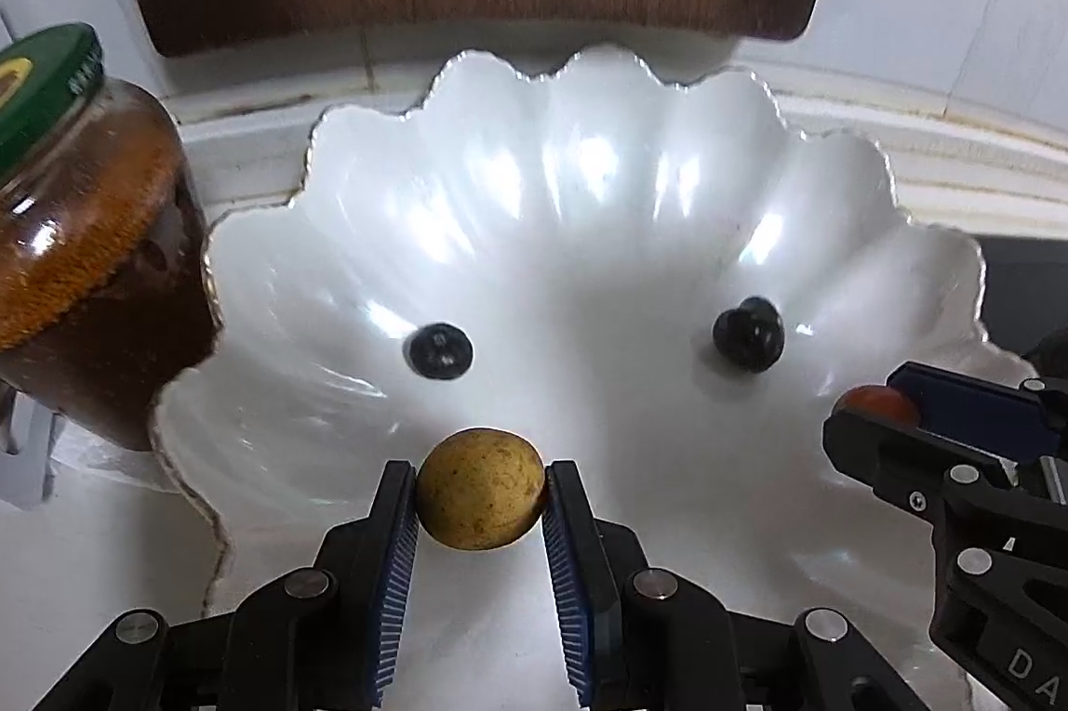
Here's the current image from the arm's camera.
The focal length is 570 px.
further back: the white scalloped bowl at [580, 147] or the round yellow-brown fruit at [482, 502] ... white scalloped bowl
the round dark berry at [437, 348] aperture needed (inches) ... 1
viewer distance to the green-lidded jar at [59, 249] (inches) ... 5
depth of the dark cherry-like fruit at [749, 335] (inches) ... 7
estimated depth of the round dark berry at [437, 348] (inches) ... 8
